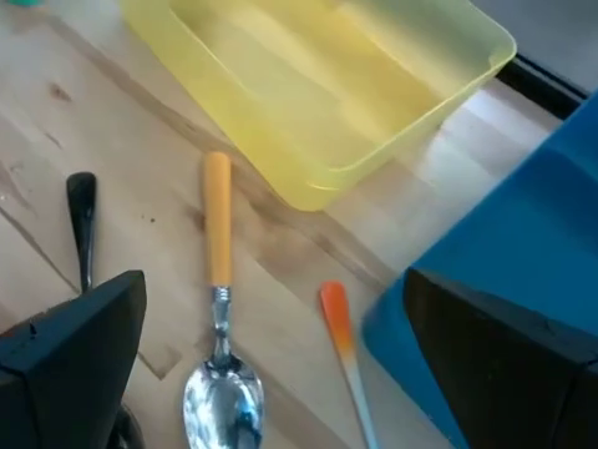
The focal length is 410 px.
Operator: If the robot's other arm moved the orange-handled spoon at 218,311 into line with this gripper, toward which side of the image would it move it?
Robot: Right.
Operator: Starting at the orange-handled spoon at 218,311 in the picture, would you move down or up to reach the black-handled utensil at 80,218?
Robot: Up.
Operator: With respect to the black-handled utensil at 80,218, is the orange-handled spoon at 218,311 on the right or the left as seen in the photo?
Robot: Right.
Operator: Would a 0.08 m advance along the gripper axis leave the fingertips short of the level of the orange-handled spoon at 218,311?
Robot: Yes.
